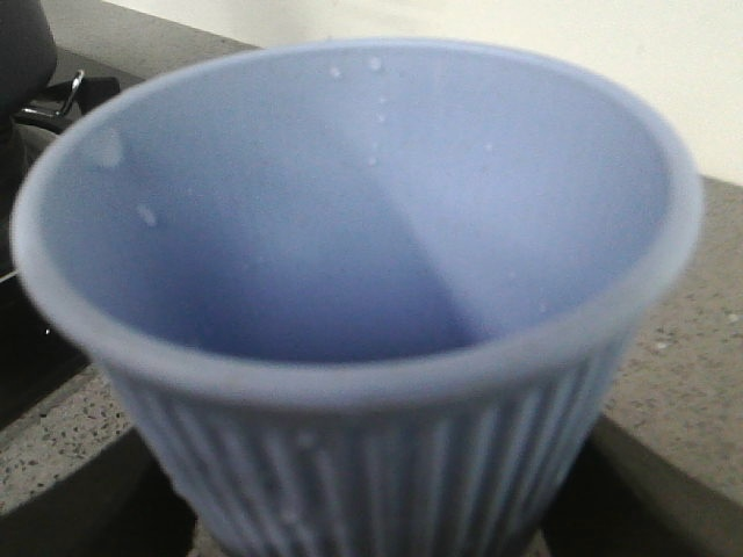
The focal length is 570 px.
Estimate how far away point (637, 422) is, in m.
0.205
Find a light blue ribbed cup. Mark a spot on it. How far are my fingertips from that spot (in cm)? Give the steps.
Where the fingertips would meet: pixel (379, 420), depth ≈ 11.7 cm
Light blue ribbed cup: pixel (356, 272), depth ≈ 12.2 cm
Ahead = object depth − fingertip depth = 12.2 − 11.7 = 0.5 cm
Right of the fingertips ≈ -0.5 cm
Down from the fingertips ≈ -3.1 cm
Total distance = √(ahead² + right² + down²) = √(0.5² + (-0.5)² + (-3.1)²) = 3.2 cm
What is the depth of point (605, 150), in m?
0.080
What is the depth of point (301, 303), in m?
0.122
